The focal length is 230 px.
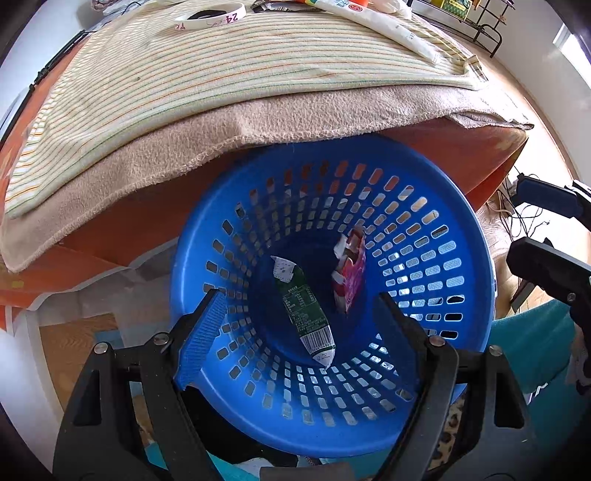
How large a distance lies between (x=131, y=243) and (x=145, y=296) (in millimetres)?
209

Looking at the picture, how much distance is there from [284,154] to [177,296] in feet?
0.405

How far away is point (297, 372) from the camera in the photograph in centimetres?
24.7

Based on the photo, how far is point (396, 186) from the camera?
204 mm

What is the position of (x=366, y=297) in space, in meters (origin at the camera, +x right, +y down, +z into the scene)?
(0.112, 0.101, 0.341)

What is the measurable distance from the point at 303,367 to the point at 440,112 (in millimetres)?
319

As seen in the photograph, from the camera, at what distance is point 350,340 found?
31.6 centimetres

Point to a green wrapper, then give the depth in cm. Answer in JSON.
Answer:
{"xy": [305, 311], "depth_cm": 29.1}

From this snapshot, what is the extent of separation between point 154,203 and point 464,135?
0.292 meters

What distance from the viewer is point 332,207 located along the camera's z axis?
27.7cm

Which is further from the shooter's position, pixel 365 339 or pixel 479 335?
pixel 365 339

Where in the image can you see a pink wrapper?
[349,274]

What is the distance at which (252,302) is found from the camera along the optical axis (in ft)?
0.979

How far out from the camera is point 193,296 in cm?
13.6

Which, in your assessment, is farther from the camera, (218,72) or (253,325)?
(253,325)

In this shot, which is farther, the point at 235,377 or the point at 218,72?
the point at 235,377

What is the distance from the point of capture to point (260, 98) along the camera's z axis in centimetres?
10.2

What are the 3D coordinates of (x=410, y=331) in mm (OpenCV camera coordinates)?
(44, 37, 74)

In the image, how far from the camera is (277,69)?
0.360ft
